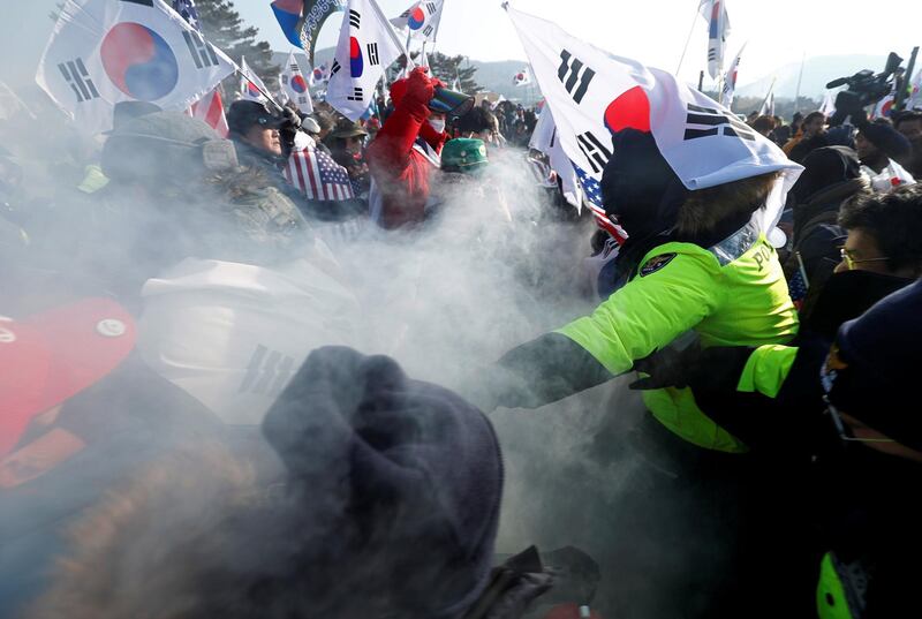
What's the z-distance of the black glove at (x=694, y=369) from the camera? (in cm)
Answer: That's 120.2 centimetres.
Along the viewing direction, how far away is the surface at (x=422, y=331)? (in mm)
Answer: The depth is 1561 millimetres.
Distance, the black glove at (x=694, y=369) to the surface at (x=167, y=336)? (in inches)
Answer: Best guess: 42.1 inches.
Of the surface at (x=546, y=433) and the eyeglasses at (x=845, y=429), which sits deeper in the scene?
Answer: The surface at (x=546, y=433) is further away.
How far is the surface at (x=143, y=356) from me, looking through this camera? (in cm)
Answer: 99.0 centimetres from the camera.
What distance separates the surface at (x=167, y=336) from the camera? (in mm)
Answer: 998 millimetres.
